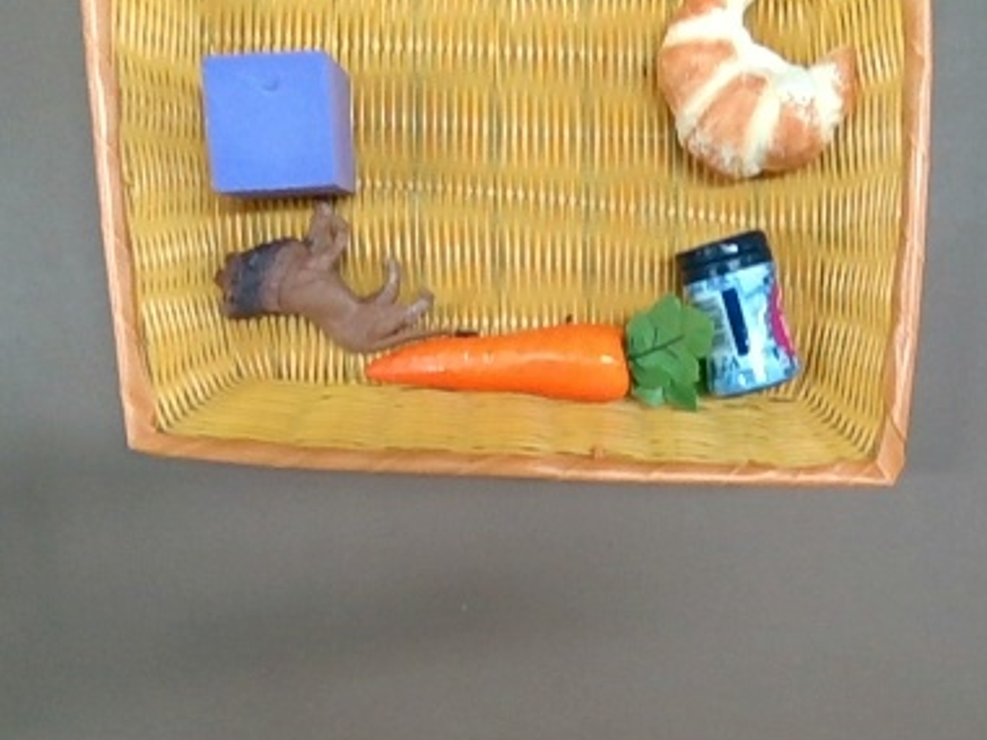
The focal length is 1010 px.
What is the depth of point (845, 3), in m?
0.493
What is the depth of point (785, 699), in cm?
58.3
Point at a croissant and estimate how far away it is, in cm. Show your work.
Position in the image: (757, 112)
Edge pixels: (666, 33), (829, 140)
Apparent size = sqrt((829 - 666)^2 + (140 - 33)^2) = 195 px
Actual size ≈ 9.5 cm
Distance from the camera = focal length * actual size / apparent size = 1010 * 9.5 / 195 = 49.2 cm
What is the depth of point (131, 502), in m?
0.567
